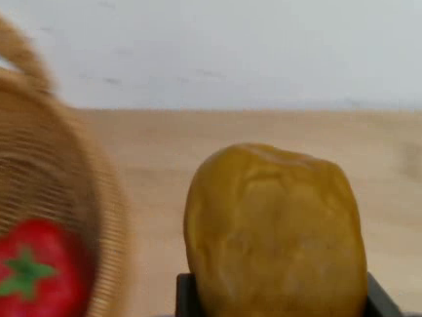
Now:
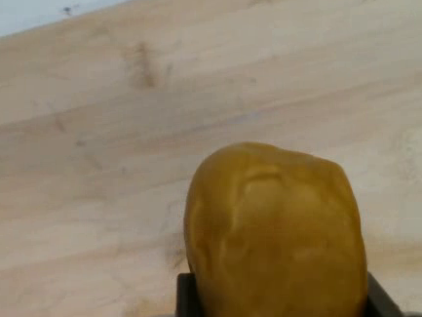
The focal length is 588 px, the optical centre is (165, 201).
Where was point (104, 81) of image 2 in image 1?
[377, 159]
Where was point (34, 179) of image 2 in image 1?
hidden
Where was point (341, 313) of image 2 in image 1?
moved
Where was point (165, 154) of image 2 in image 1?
[413, 227]
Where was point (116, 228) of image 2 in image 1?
hidden
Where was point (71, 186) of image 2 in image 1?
hidden
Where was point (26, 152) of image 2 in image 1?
hidden
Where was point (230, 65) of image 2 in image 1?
out of view
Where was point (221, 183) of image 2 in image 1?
moved
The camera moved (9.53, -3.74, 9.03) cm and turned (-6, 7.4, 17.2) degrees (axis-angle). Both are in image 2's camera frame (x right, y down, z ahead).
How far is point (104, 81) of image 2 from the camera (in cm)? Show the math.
Same point in image 1: (377, 159)
Lens distortion: small
With the camera's turn undone = (377, 159) rotated by (6, -7.4, -17.2) degrees = (268, 51)
Shift in x = 268 − 104 = 164 px
Pixels from centre = 268 − 165 = 103 px
Depth = (focal length × move right − pixels from centre × move ahead) / shift = (588 × 9.53 − 103 × 9.03) / 164 = (5603.64 − 930.09) / 164 = 4673.55 / 164 = 28.5 cm
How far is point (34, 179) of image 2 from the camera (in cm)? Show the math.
Same point in image 1: hidden, so can't triangulate
Depth ≈ 29.6 cm
